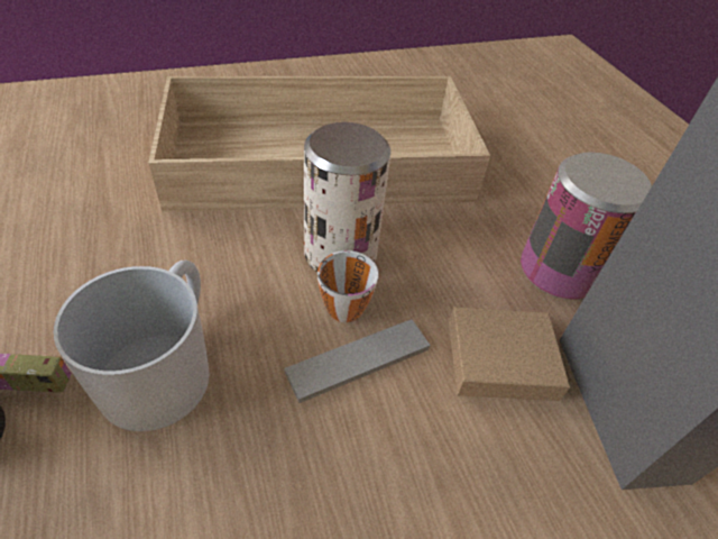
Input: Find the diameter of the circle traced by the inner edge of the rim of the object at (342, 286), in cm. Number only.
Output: 4.5
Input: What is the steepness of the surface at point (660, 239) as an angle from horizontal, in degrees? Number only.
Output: 90
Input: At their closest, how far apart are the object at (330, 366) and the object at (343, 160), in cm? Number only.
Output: 6.1
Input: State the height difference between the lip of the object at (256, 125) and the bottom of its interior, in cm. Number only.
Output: 5.4
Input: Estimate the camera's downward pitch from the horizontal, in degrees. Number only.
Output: 47
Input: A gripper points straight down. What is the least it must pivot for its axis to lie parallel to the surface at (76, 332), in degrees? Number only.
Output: 1
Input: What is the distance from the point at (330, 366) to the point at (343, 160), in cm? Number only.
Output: 15.4
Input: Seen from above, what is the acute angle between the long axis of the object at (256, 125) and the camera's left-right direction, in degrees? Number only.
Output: 8
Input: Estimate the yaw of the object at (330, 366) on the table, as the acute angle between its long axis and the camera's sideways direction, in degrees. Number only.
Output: 27
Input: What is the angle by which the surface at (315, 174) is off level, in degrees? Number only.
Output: 90
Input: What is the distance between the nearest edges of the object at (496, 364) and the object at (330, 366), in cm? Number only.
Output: 1.9
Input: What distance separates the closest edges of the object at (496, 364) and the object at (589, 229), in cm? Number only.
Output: 3.7
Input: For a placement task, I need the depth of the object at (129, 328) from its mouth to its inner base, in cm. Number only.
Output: 7.4
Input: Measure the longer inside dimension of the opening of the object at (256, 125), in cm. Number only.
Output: 30.9
